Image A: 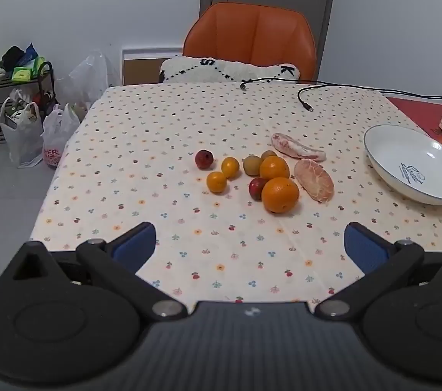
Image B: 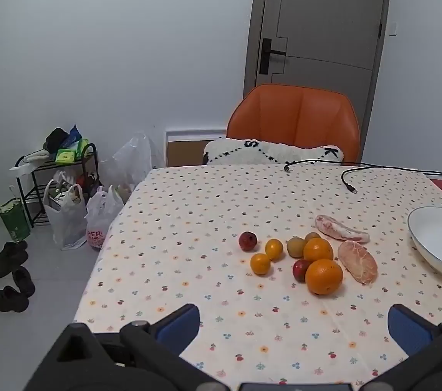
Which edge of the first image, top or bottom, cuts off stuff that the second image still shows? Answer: top
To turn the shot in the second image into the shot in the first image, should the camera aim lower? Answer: yes
